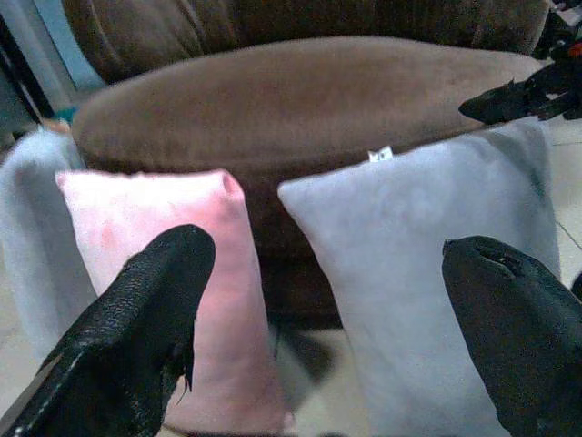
Find the depth of the surface at x=233, y=253.
38.3 centimetres.
In this picture, how far from the camera is the surface at x=44, y=292?
57.7 centimetres.
Distance of the surface at x=231, y=274 from the lens?
39.0 centimetres.
The surface at x=44, y=292 from the surface at x=254, y=265, distance?
39.4 centimetres.
Can you tell if the surface at x=97, y=218 is more than 80 centimetres away from the camera? (Y/N)
N.
Let me know the depth of the surface at x=142, y=167.
48.1 centimetres.
The surface at x=129, y=296 and the surface at x=254, y=265: which one is nearer to the camera?
The surface at x=129, y=296.
How distant is the surface at x=97, y=218 from the surface at x=233, y=253?
17.8 centimetres.
